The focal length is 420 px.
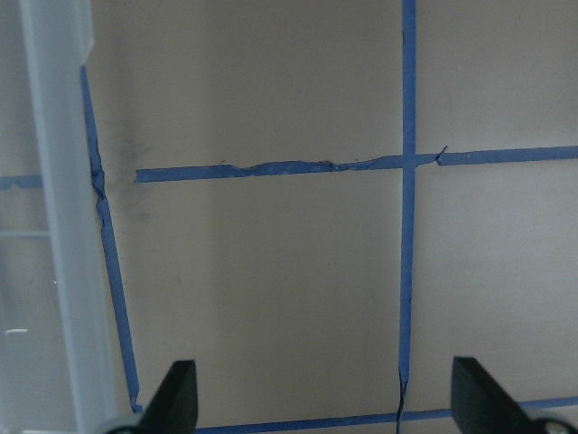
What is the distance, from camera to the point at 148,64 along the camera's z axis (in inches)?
11.79

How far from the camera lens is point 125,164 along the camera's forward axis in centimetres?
31.7

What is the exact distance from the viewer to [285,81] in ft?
1.010

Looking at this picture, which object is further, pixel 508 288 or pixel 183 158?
pixel 508 288

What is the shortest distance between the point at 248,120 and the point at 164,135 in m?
0.064

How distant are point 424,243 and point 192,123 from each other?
20.9 centimetres

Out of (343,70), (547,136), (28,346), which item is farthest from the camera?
(28,346)

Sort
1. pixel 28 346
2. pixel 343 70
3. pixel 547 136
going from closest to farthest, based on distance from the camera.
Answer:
pixel 343 70 < pixel 547 136 < pixel 28 346

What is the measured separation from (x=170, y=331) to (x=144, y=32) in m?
0.236

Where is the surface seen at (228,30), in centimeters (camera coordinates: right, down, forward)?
(-4.7, -13.1, 29.7)

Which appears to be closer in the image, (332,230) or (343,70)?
(343,70)

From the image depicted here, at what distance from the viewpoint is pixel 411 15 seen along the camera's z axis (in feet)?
0.985

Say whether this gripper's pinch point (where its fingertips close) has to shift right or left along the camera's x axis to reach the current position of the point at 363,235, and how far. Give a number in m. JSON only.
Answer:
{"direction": "right", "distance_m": 0.046}

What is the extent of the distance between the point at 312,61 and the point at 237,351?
246 millimetres

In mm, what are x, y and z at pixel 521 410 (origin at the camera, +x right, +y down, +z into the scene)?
(61, 53, 112)

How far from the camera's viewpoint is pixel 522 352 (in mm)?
380

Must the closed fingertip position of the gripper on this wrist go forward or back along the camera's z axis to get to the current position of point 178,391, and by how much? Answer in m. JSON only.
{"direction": "back", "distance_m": 0.037}

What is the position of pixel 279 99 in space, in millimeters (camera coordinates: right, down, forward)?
(-11, -85, 311)

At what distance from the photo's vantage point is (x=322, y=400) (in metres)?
0.382

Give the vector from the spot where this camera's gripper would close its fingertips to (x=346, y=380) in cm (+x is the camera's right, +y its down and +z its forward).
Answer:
(3.6, 9.0, 21.8)

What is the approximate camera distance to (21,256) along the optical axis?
33.0cm

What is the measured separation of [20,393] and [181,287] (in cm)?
17.6

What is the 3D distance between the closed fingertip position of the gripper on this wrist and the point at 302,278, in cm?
19.0

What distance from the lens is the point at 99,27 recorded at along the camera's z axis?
0.956ft

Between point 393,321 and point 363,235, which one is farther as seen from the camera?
point 393,321

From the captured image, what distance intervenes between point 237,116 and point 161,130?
5.8 centimetres

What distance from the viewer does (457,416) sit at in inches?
5.56
